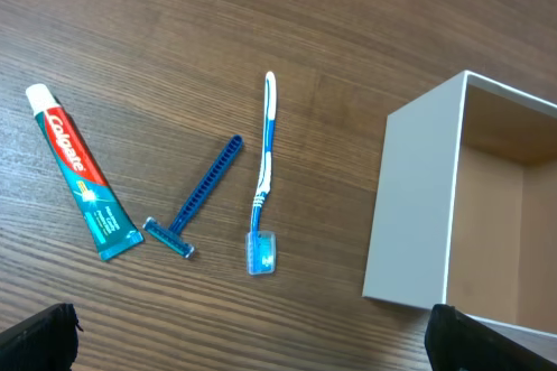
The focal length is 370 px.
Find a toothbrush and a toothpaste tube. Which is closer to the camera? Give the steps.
Toothbrush: at (259, 239), depth ≈ 31.4 cm
Toothpaste tube: at (114, 232), depth ≈ 28.5 cm
Compare the depths: 28.5 < 31.4
Answer: toothpaste tube
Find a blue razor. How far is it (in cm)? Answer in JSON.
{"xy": [165, 233], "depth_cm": 29.4}
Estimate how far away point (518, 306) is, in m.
0.377
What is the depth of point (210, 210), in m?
0.314
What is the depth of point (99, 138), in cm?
30.1
